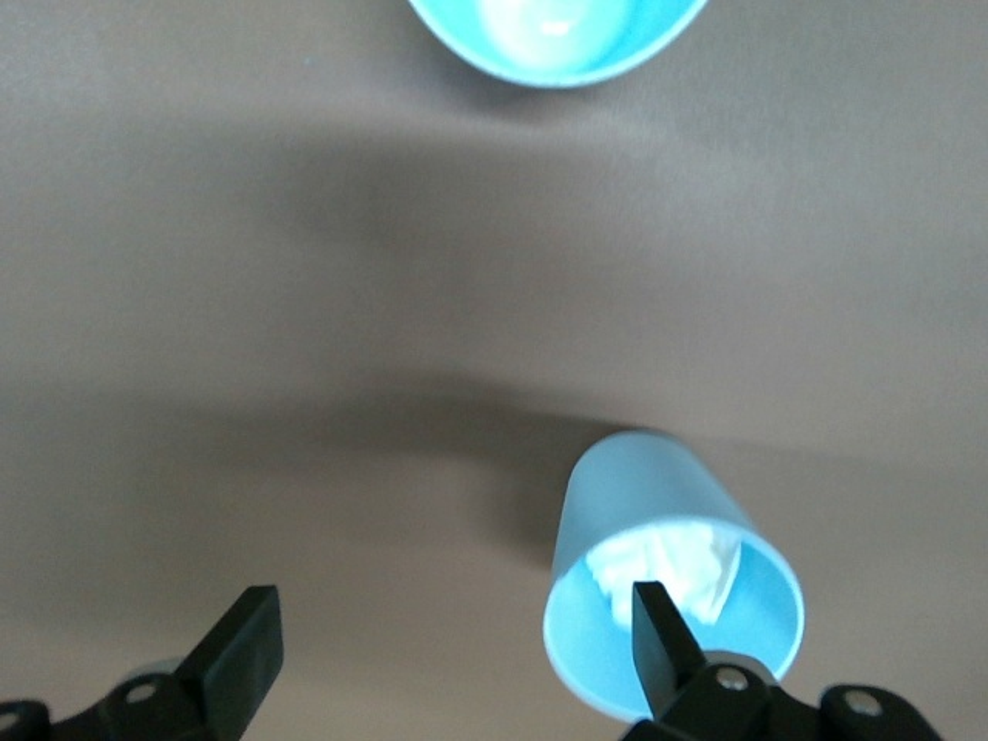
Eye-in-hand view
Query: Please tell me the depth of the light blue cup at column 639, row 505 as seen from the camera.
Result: I'd say 18.9 cm.
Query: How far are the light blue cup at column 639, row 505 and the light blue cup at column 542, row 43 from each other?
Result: Best guess: 15.7 cm.
